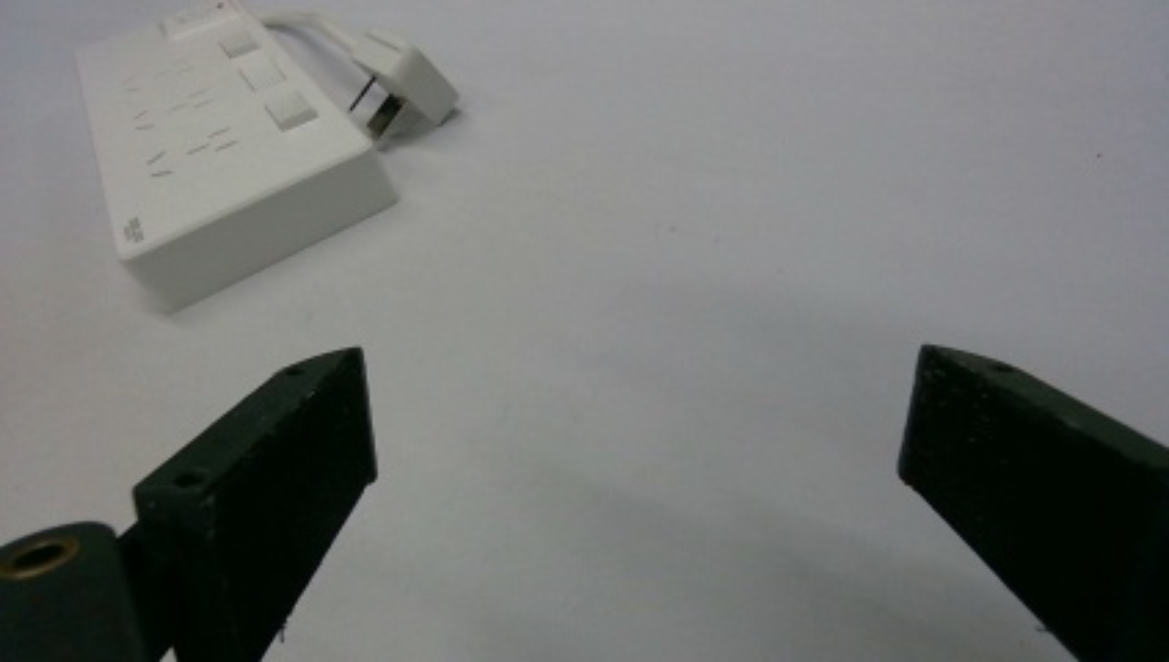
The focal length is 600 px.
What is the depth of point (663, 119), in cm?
23.6
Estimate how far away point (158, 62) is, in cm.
28.0
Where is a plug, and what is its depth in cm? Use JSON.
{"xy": [423, 97], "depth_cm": 23.9}
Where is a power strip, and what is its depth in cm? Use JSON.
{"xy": [241, 169], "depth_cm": 20.4}
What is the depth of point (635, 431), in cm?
14.6
